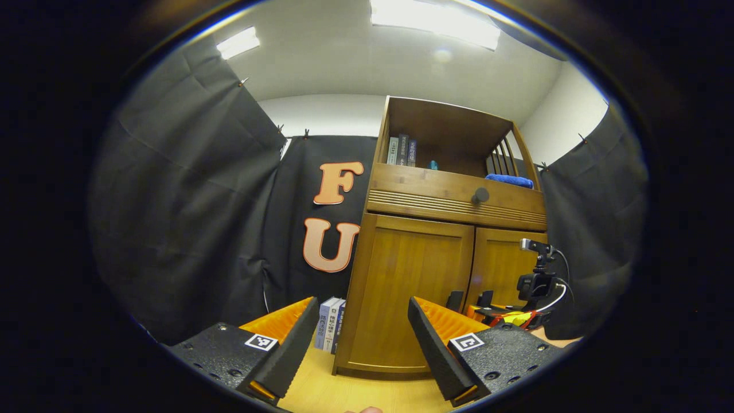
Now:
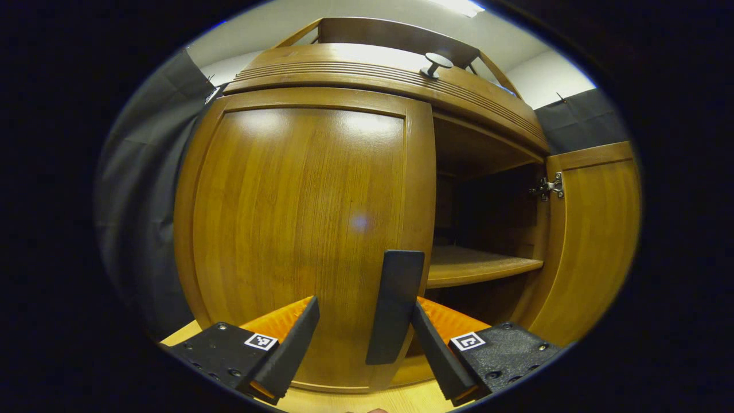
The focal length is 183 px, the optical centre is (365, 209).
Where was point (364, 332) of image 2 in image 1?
hidden
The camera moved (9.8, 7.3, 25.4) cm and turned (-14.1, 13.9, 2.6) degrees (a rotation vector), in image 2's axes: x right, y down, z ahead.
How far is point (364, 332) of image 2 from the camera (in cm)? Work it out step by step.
Match in image 1: hidden, so can't triangulate
Depth ≈ 14.7 cm
